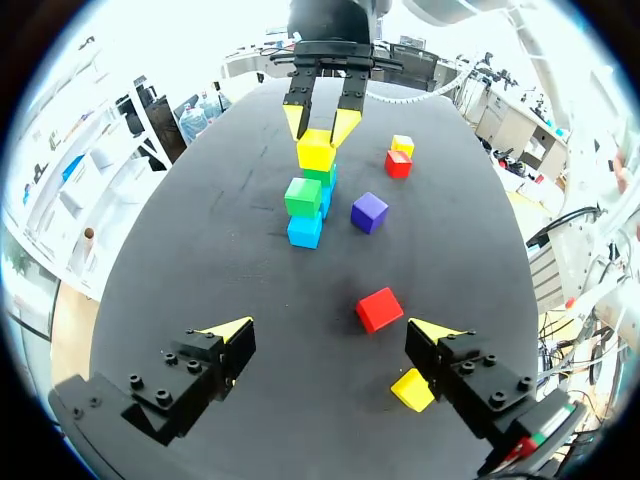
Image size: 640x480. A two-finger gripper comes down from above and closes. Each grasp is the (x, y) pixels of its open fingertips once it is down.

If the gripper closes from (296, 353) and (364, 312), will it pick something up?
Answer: No

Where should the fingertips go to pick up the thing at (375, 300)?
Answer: [[352, 326], [398, 300]]

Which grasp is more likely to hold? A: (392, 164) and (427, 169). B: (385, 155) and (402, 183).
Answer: B

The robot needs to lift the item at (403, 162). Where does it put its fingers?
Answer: [[377, 165], [414, 168]]

